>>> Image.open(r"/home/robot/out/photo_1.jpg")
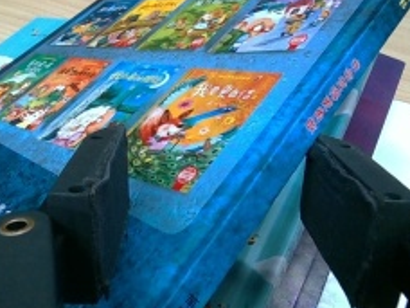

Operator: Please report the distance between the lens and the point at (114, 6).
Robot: About 24.8 cm.
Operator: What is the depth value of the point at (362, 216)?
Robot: Roughly 7.6 cm from the viewpoint.
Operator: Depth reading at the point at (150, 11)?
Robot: The camera is 21.5 cm from the point at (150, 11).
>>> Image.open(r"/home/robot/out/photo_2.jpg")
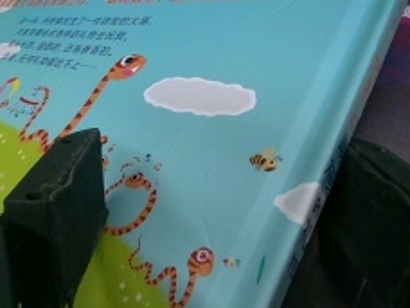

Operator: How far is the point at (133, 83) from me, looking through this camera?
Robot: The depth is 11.8 cm.
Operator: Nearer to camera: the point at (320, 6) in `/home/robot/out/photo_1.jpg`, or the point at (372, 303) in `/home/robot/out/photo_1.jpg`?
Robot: That's the point at (372, 303) in `/home/robot/out/photo_1.jpg`.
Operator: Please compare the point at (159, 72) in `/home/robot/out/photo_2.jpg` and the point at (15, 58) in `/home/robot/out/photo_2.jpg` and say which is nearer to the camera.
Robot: The closer one is the point at (159, 72) in `/home/robot/out/photo_2.jpg`.
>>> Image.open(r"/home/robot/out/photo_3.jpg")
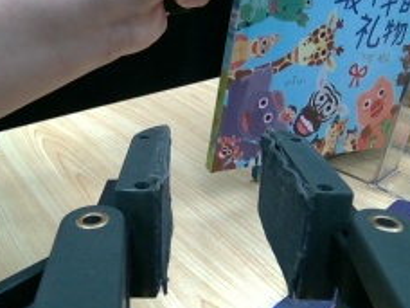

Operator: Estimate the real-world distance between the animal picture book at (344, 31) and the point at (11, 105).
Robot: About 26.0 cm apart.
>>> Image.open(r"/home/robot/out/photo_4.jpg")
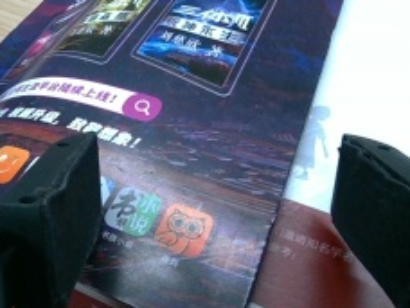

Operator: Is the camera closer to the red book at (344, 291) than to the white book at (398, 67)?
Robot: yes
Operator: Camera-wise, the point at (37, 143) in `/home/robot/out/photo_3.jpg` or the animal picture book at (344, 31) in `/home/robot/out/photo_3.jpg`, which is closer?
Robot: The animal picture book at (344, 31) in `/home/robot/out/photo_3.jpg` is nearer.
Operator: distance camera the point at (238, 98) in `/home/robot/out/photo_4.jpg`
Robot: About 13.6 cm.
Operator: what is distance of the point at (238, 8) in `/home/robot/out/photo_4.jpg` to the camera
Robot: Maybe 16.5 cm.
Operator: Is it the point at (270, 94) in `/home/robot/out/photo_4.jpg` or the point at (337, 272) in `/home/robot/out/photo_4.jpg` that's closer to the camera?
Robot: The point at (337, 272) in `/home/robot/out/photo_4.jpg` is closest.
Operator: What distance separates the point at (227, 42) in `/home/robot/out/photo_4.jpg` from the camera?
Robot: Somewhere near 15.2 cm.
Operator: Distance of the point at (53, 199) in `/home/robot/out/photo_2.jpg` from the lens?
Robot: Roughly 6.3 cm.
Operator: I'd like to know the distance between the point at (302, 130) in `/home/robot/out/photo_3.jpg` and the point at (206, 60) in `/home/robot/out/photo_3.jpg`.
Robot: My estimate is 116.9 cm.
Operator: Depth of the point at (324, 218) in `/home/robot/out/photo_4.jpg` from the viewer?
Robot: Its depth is about 11.4 cm.
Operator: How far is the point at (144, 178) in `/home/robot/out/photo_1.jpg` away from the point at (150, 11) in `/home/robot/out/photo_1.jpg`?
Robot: I'd say 14.5 cm.
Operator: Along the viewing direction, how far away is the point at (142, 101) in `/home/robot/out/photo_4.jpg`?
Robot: The depth is 13.4 cm.
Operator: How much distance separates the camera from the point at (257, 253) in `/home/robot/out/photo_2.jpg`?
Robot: Around 7.1 cm.
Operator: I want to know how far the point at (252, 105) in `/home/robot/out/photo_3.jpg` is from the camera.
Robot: Roughly 31.1 cm.
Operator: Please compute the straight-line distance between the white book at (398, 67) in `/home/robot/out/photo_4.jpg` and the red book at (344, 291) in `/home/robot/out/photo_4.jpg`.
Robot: 9.1 cm or so.
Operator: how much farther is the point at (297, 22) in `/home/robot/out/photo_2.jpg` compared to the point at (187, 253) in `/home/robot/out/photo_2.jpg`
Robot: 2.5 cm more distance.
